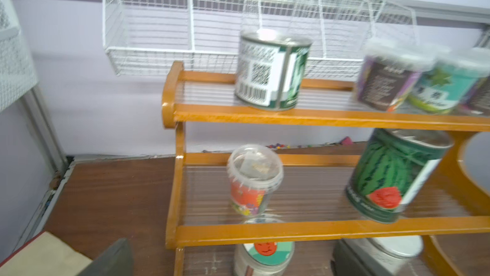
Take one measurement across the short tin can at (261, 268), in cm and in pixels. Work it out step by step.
True span ≈ 8.2 cm
Endpoints: (233, 268), (286, 268)
Apparent span = 286 − 233 = 53 px
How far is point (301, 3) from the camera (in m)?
0.456
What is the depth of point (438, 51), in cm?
24.3
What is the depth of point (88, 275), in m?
0.073
